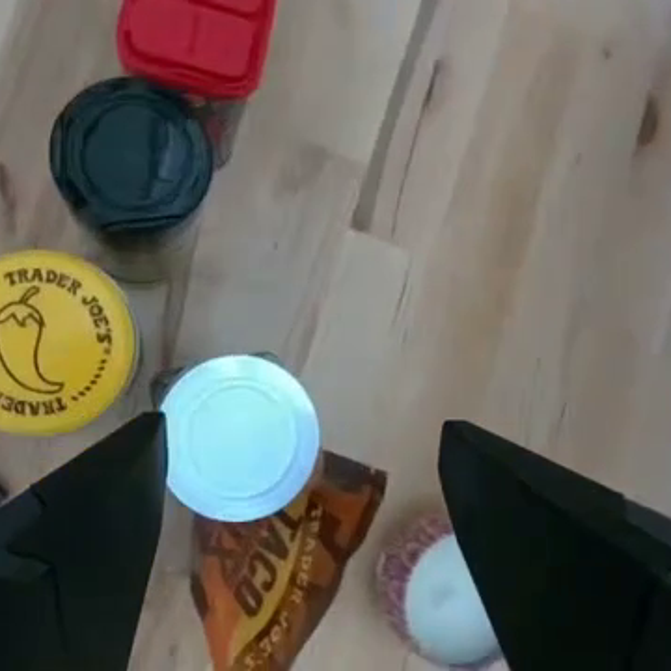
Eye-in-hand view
**Question:** Suppose you stand behind the camera facing the same way. Which shoulder, right or left, is the yellow-lidded jar near [38, 327] closer to?
**Answer:** Left

**Question:** Which of the yellow-lidded jar near [38, 327] or the orange-labelled packet near [271, 561] does not have the other one to its left, from the camera's view?
**Answer:** The yellow-lidded jar

**Question:** Should an alarm that triggers when the black-lidded jar near [129, 146] is right of the gripper in the camera view stay silent?
**Answer:** Yes

**Question:** Counting pixel columns from the left edge, does the black-lidded jar near [129, 146] sit in a lower-numbered column than the orange-labelled packet near [271, 561]?
**Answer:** Yes

